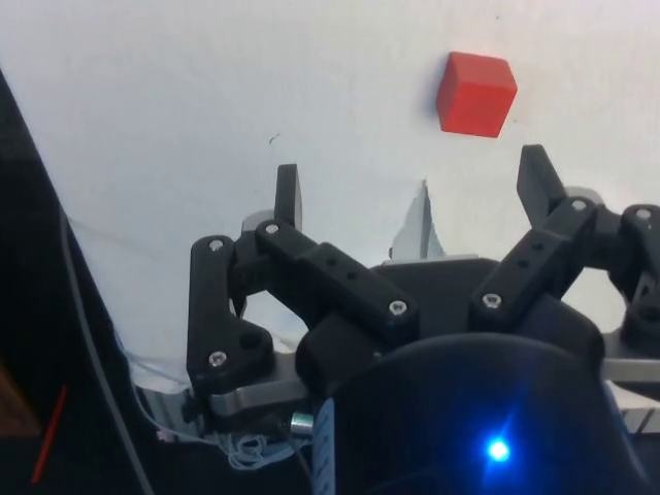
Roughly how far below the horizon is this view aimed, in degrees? 47°.
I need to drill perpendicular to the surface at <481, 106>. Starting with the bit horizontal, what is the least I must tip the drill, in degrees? 89°.
